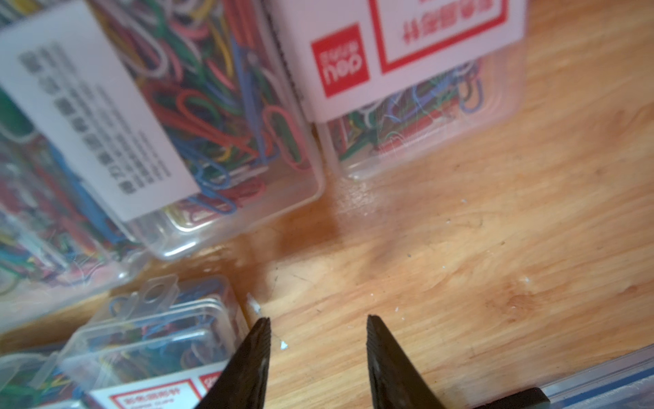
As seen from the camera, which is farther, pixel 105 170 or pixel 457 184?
pixel 457 184

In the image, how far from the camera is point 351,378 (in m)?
0.142

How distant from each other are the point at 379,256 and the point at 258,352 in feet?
0.195

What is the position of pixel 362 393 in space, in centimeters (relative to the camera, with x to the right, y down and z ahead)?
(2.8, 12.0, 15.2)

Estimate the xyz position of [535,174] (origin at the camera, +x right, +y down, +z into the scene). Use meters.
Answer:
(0.092, -0.010, 0.097)

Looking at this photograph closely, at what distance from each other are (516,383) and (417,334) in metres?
0.127

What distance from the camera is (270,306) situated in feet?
0.347

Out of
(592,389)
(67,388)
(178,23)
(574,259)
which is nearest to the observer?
(178,23)

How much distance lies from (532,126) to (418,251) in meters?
0.063

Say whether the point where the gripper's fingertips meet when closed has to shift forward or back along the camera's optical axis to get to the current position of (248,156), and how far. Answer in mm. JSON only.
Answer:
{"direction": "back", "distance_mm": 38}

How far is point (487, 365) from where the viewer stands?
16.0 centimetres

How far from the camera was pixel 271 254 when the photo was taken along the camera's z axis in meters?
0.094

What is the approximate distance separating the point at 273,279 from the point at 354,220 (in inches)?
1.68

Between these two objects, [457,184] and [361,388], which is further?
[361,388]

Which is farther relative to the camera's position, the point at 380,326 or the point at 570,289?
the point at 570,289

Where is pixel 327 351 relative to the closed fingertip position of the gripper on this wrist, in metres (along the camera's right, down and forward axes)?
(0.003, 0.028, 0.031)

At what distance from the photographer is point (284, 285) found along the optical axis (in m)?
0.102

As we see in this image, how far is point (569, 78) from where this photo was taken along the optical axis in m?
0.082

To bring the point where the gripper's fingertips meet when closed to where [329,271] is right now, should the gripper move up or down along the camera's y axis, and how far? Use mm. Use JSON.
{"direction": "up", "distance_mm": 21}

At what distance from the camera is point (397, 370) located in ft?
0.224

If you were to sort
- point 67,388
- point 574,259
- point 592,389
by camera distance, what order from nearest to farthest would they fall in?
point 67,388, point 574,259, point 592,389

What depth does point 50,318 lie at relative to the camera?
9.2 cm

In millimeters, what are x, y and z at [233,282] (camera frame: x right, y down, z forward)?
(-37, 33, 98)

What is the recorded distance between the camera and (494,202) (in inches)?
3.95

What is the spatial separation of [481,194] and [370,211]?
49 millimetres

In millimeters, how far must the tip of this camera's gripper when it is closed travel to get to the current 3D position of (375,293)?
33
